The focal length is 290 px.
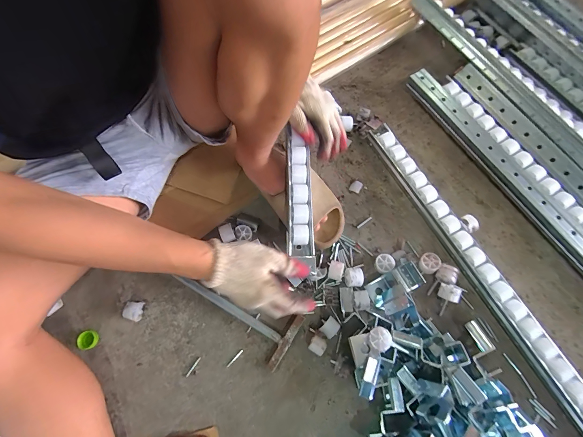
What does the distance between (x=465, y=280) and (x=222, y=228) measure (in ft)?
1.58

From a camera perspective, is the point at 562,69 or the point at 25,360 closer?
the point at 25,360

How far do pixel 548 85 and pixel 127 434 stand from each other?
1127 mm

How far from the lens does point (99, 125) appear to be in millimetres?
386

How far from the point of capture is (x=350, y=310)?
56.6cm

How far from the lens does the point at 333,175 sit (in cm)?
65.4

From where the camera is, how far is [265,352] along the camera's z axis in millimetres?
535

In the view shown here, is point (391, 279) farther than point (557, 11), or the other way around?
point (557, 11)

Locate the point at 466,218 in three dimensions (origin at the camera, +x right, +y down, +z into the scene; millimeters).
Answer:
(350, 0, 591)

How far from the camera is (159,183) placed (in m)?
0.55

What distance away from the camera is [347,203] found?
2.081 feet

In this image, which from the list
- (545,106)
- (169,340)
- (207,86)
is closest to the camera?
(207,86)

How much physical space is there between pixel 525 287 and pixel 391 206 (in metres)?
0.28

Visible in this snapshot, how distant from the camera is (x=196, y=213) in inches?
23.87

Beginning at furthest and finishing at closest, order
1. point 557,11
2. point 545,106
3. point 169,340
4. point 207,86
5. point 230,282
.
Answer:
point 557,11
point 545,106
point 169,340
point 230,282
point 207,86

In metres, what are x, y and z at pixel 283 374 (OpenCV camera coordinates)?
(-0.015, 0.277, 0.521)

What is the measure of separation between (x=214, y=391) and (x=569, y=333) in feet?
2.09

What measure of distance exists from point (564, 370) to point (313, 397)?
411 millimetres

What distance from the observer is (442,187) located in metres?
0.64

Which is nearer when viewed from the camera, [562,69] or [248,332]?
[248,332]

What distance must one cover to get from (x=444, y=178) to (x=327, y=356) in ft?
1.47

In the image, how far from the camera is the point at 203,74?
335 millimetres

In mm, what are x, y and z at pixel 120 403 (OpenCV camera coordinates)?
(-293, 319, 506)
